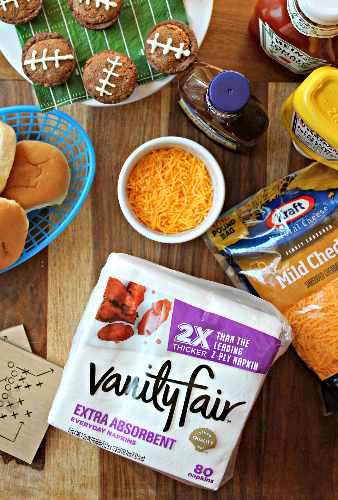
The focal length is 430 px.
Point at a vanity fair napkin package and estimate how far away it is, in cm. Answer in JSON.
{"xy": [168, 369], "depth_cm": 37.7}
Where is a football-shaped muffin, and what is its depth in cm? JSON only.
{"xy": [171, 47], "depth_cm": 37.1}
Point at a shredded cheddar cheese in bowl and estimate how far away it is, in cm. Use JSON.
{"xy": [170, 190], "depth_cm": 40.9}
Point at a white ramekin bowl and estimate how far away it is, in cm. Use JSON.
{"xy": [194, 152], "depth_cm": 40.7}
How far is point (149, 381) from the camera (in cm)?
37.7
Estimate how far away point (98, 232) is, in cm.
42.6
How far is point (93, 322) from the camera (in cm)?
37.8
